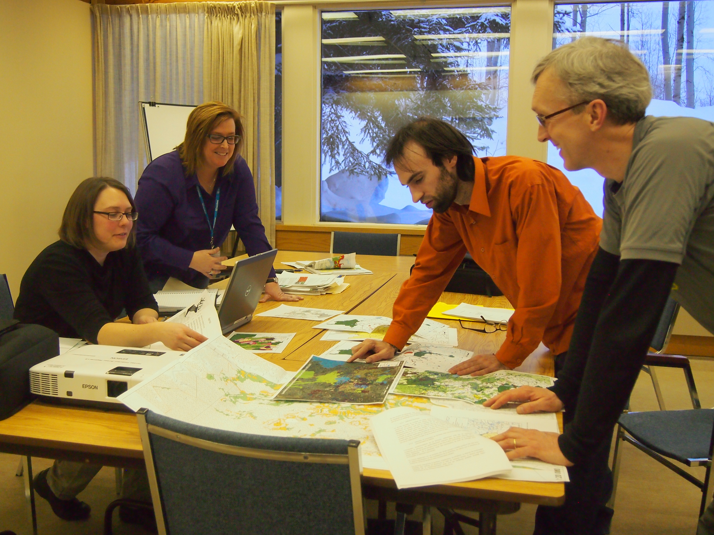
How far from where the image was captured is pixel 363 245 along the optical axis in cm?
410

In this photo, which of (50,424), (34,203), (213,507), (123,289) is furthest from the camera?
(34,203)

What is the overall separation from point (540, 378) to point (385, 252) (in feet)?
8.93

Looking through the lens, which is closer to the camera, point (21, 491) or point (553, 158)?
point (21, 491)

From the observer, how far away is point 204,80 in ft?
15.9

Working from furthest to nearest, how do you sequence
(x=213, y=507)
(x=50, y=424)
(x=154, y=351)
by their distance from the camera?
1. (x=154, y=351)
2. (x=50, y=424)
3. (x=213, y=507)

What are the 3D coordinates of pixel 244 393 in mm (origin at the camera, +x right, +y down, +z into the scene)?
(-248, 279, 1237)

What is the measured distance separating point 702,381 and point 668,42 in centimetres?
268

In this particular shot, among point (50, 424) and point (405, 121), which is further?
point (405, 121)

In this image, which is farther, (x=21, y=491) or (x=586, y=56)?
(x=21, y=491)

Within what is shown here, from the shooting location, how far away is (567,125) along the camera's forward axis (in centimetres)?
96

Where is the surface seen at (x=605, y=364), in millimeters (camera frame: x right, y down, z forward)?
(374, 146, 843)

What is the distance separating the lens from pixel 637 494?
2279mm

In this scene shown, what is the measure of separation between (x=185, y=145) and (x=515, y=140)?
3.10m

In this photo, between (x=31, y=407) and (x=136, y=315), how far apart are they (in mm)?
716

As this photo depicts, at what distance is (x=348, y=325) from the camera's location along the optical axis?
194 centimetres

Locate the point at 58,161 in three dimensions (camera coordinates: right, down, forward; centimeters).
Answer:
(-249, -89, 468)

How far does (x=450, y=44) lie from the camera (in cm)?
476

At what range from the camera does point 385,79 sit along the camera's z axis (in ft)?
16.0

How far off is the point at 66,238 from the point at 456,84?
381 centimetres

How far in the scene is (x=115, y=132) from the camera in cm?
504

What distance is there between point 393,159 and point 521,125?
10.9 feet

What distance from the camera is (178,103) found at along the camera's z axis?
191 inches
